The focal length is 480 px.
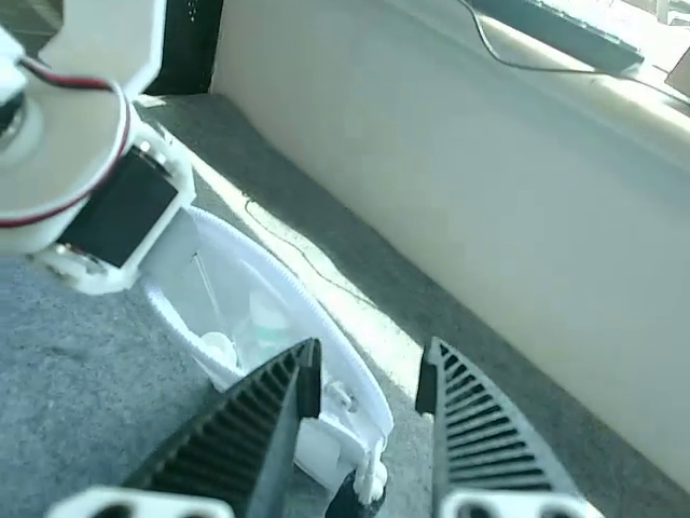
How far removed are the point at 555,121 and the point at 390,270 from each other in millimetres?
232

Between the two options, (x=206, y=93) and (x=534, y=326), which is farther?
(x=206, y=93)

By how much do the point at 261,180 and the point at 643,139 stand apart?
1.374 feet

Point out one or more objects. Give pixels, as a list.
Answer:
- pouch (253, 297)

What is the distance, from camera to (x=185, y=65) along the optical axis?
737 mm

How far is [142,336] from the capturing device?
384 millimetres

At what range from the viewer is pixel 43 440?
30.2cm

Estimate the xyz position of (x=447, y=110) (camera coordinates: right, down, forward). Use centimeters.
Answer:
(9.2, -15.2, 49.7)

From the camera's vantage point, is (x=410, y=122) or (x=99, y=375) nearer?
(x=99, y=375)

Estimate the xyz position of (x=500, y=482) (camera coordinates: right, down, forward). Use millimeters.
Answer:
(23, 36, 79)

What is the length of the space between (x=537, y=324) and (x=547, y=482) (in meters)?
0.447

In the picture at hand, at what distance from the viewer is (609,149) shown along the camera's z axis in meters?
0.401

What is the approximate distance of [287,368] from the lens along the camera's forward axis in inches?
4.61

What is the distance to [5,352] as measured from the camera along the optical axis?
1.109 ft

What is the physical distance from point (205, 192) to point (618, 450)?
0.501m

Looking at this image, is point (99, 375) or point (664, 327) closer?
point (99, 375)

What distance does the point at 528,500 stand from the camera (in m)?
0.075

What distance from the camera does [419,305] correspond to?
527 millimetres
